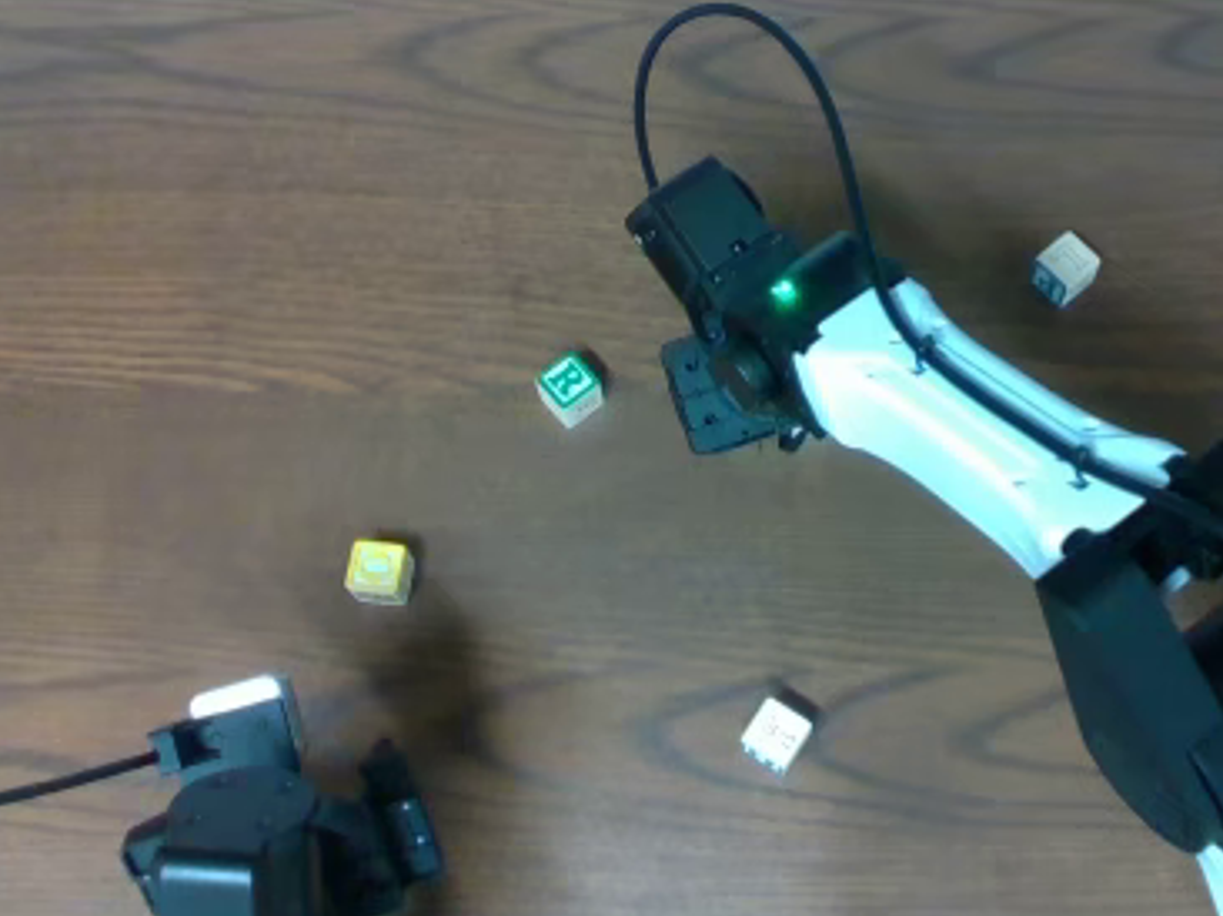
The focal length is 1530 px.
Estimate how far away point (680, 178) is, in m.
0.714
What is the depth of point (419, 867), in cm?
75.2
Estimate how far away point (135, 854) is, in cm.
72.2
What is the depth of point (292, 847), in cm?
59.9
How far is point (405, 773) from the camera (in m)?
0.739
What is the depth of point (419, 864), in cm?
75.1
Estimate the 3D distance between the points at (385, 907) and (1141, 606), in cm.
42.0
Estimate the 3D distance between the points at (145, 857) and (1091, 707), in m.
0.461
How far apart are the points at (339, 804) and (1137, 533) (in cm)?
40.1
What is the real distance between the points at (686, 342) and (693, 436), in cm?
5.1
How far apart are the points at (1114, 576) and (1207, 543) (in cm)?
6.5
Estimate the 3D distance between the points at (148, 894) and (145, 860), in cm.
1.9
